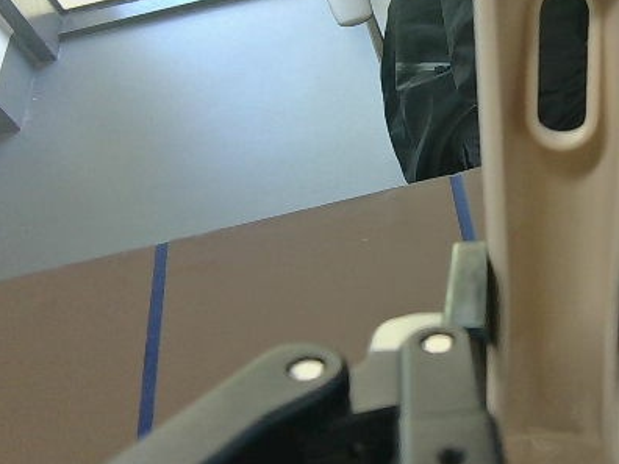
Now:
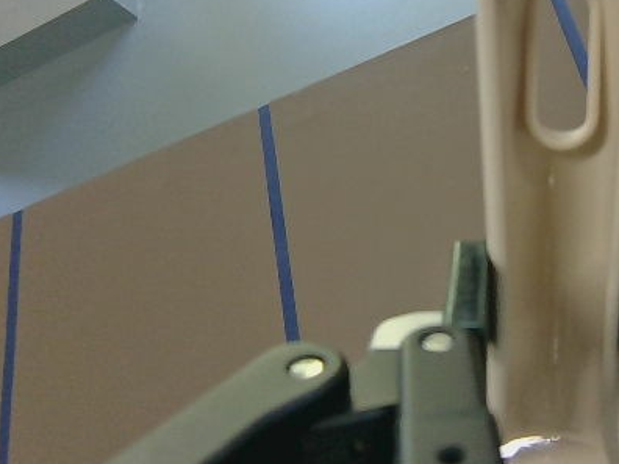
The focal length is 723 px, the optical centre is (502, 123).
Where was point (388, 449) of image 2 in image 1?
on the gripper
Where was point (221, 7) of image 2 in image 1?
[114, 133]
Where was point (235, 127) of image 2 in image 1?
[127, 260]
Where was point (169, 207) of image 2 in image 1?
[39, 329]
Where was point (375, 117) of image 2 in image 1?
[271, 271]
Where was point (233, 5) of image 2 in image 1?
[128, 134]
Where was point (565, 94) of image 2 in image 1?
hidden
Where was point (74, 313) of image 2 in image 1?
out of view
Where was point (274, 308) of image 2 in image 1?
hidden
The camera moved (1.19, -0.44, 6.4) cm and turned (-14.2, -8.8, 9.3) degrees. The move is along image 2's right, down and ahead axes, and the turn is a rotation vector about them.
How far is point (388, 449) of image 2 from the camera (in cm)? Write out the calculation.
In image 1: it moves with the camera, so can't triangulate
Estimated depth ~ 10.3 cm
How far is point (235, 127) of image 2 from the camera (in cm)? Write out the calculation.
In image 1: (127, 260)
Lens distortion: small
Without the rotation = (127, 260) rotated by (14.2, 8.8, -9.3) degrees = (276, 122)
Disparity in x = 276 - 235 = 41 px
Pixels from centre = 276 - 502 = -226 px
Depth = (focal length * move right - pixels from centre * move ahead) / disparity = (723 * 1.19 - (-226) * 6.4) / 41 = (860.37 - (-1446.4)) / 41 = 2306.77 / 41 = 56.3 cm
